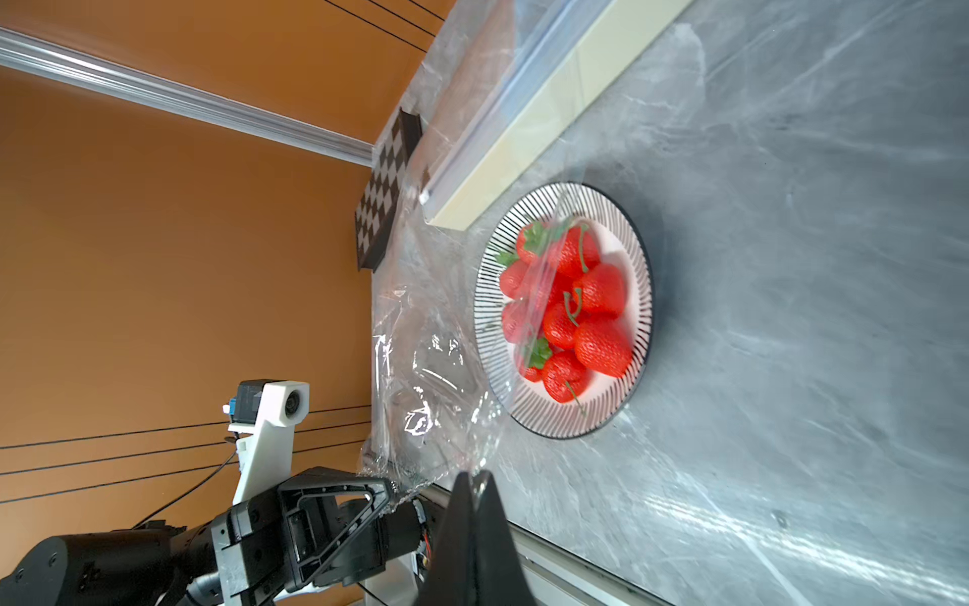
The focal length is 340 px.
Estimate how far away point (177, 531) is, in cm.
26.5
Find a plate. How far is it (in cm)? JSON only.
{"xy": [546, 417], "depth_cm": 29.7}
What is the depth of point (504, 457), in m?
0.385
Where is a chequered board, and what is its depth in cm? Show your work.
Position in the image: (378, 203)
Edge pixels: (358, 267), (406, 114)
Span in the image = √((406 - 358)² + (267 - 114)²) = 160 px
Physical span ≈ 33.2 cm
Distance = focal length · physical span / span in the image = 340 · 33.2 / 160 = 70.6 cm
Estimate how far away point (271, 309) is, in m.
0.745
